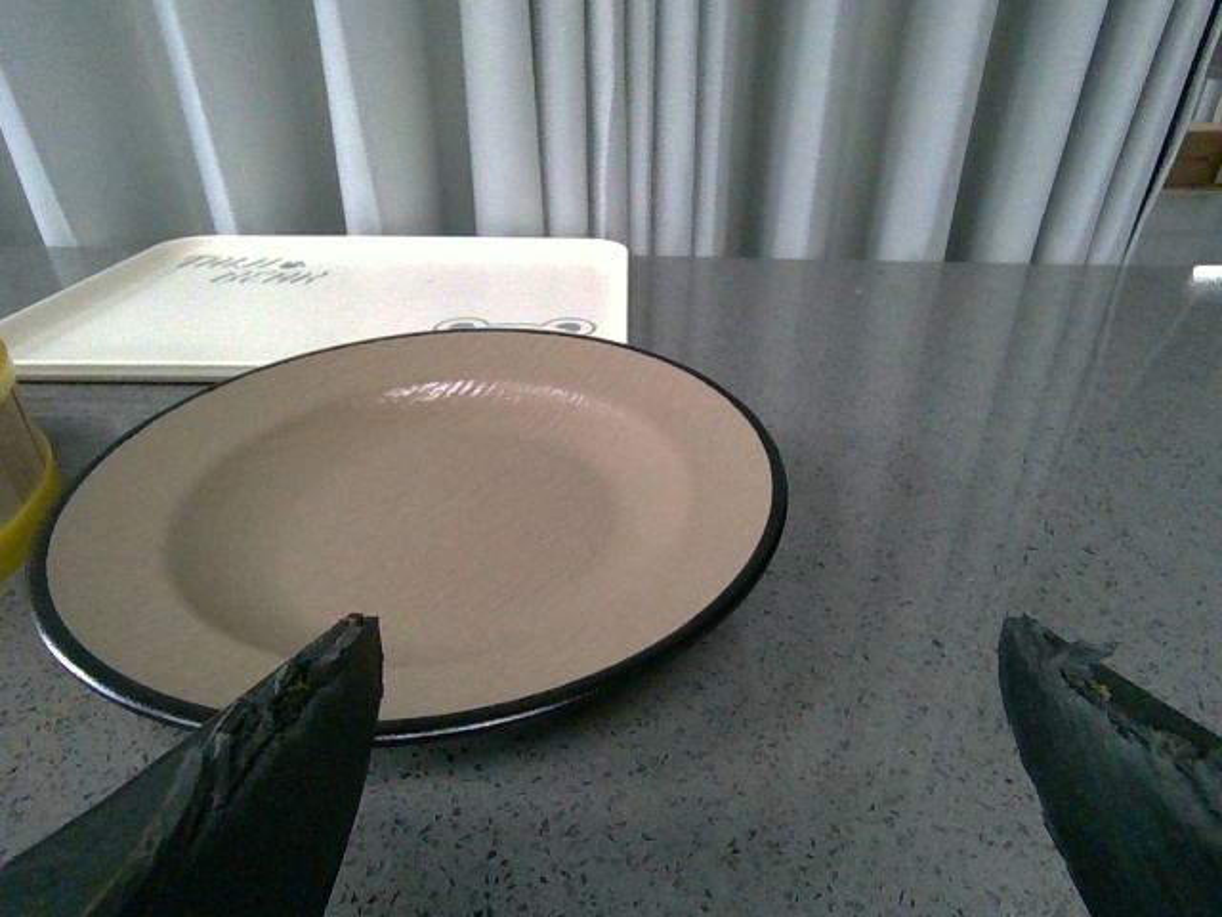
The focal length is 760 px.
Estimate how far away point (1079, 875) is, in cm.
8.4
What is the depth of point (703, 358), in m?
0.47
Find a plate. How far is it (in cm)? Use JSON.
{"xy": [548, 507], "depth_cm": 29.1}
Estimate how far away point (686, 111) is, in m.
0.59
